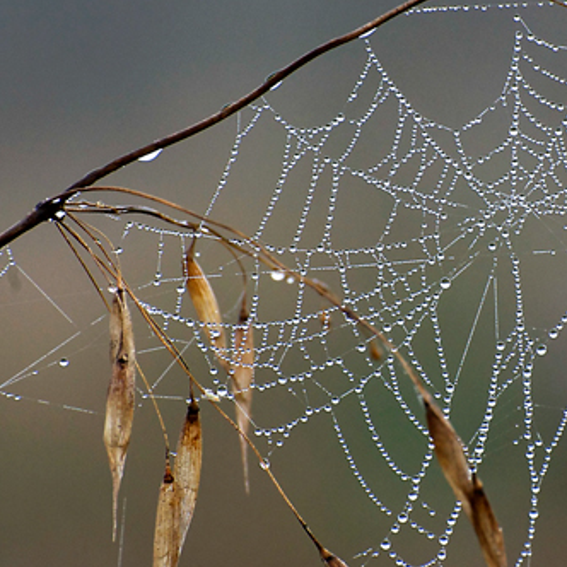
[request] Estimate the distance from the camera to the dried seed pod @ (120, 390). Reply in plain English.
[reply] The dried seed pod @ (120, 390) sits about 10.1 centimeters away.
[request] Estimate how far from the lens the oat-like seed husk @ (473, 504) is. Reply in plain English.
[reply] 8.6 centimeters.
